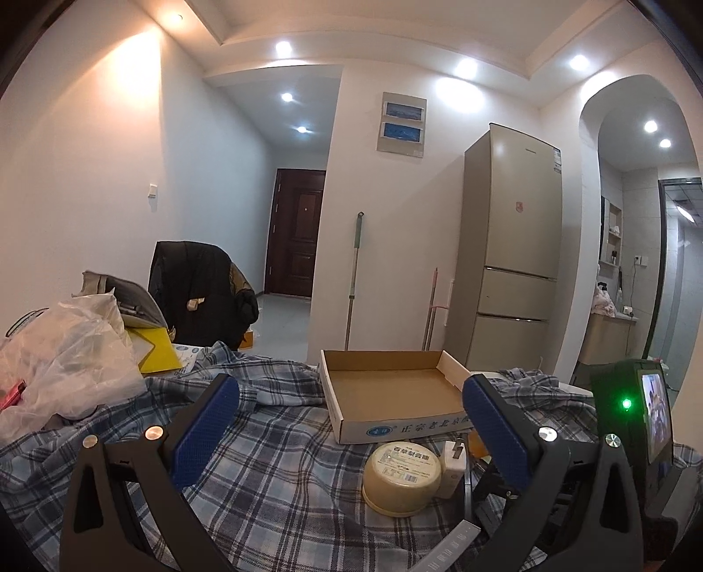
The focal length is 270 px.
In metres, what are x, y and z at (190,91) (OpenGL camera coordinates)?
(-1.339, 1.715, -1.459)

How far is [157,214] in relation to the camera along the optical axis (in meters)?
1.590

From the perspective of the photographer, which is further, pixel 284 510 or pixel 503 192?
pixel 503 192

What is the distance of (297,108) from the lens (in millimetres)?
2419

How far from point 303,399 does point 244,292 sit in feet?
3.878

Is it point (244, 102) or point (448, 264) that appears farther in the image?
point (244, 102)

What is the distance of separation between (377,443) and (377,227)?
1.572 meters

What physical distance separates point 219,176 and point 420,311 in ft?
7.844

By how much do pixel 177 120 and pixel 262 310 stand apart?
256.6 cm

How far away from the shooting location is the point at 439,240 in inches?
67.88

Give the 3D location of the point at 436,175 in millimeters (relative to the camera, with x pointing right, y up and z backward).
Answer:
(588, 828, -1651)

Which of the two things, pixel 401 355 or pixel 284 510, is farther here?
pixel 401 355

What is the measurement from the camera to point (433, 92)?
1.529 m

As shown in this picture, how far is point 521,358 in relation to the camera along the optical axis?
4.399 feet

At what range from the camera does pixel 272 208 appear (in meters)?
4.279

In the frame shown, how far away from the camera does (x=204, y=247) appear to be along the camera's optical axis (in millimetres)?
1321

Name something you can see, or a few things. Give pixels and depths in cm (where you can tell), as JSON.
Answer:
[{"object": "black jacket", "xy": [198, 295], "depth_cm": 129.4}, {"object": "tin", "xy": [402, 480], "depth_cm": 18.5}, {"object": "cardboard box", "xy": [396, 429], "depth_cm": 29.4}, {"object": "crumpled plastic bag", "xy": [66, 365]}]

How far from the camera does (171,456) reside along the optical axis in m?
0.055
